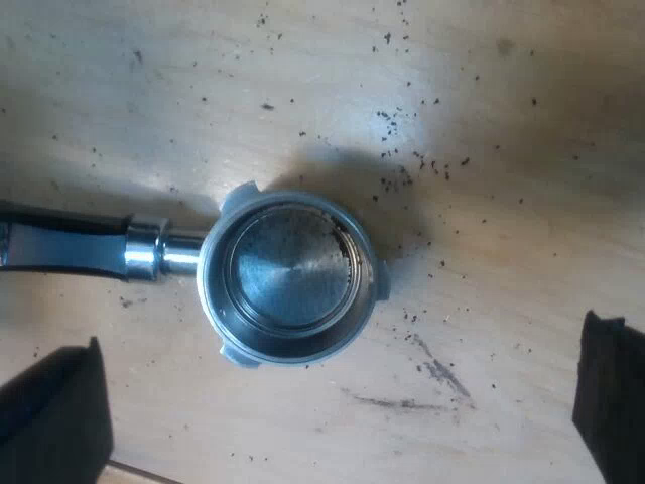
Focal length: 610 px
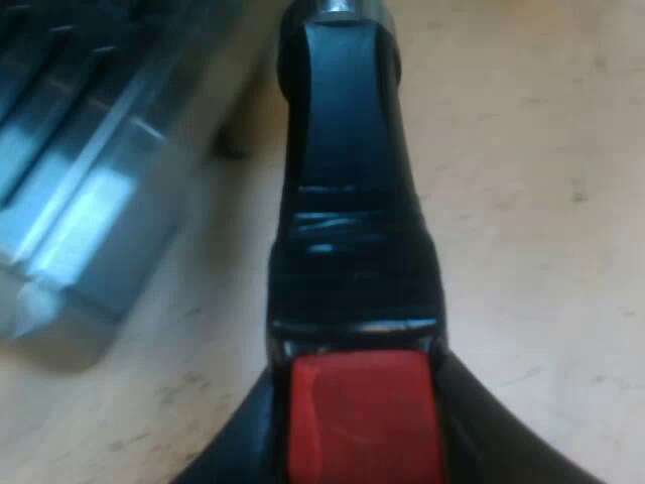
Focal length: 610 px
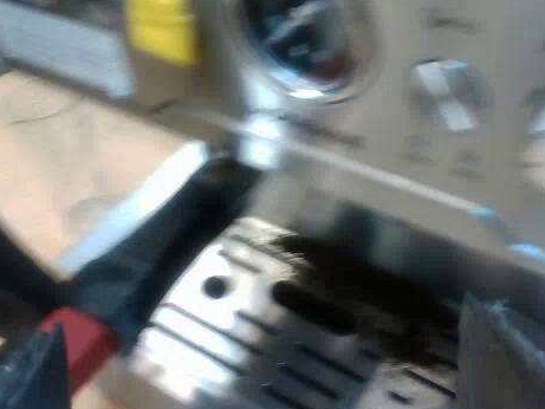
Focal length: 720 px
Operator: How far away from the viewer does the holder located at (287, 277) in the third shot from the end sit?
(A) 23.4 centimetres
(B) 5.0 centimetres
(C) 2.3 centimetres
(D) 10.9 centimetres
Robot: A
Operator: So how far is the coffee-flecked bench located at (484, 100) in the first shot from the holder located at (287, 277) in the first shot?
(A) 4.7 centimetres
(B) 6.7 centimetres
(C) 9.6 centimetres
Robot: C
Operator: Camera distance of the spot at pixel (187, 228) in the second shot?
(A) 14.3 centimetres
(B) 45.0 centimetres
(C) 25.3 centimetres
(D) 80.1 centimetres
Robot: C
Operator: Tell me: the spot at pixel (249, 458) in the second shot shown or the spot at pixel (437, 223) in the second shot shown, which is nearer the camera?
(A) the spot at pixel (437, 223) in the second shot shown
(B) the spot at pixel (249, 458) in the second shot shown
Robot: B
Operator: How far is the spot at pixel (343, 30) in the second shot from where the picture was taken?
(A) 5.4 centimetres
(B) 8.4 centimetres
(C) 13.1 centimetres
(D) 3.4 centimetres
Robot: C
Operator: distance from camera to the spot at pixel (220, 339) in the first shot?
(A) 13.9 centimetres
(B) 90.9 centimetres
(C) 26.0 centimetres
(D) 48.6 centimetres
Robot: C
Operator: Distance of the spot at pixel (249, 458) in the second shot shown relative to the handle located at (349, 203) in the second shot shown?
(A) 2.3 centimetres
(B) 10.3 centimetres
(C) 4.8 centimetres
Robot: C
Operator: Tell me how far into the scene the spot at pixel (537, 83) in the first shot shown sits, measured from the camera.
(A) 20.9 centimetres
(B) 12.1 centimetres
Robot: A
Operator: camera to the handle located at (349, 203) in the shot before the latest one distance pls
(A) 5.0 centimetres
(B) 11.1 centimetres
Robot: B
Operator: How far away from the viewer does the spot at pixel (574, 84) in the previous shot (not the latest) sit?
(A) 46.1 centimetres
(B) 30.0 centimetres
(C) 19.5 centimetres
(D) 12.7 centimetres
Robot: B
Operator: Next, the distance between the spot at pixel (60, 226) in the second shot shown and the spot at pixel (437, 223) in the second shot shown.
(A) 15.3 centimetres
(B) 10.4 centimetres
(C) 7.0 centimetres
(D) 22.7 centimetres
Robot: A
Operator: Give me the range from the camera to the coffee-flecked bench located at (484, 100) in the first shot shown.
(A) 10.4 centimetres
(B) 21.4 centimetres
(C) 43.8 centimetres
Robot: B
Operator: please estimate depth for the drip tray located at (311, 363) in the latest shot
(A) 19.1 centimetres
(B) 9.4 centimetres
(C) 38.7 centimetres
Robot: C
